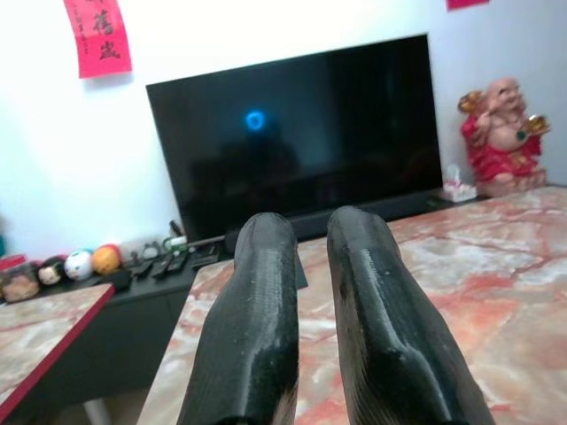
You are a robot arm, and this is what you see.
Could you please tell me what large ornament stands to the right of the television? A smiling Buddha-like statue
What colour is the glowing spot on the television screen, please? The glowing spot is blue.
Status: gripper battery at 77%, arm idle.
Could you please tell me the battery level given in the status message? The gripper battery is at 77%.
For point [55, 265] and point [552, 340], whose distance to the camera is larger? point [55, 265]
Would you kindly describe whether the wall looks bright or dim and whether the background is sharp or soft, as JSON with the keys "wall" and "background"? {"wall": "bright", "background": "soft"}
Using depth, how far is point [96, 43] from the red figurine at pixel [501, 133]? 161.0 cm
Where along the depth axis is point [96, 43], counting from the camera? 138.0 cm
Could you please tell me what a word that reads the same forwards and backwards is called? A word that reads the same in both directions is called a palindrome.
Okay, the red figurine at pixel [501, 133] versus point [22, 372]: which one's closer to the camera? point [22, 372]
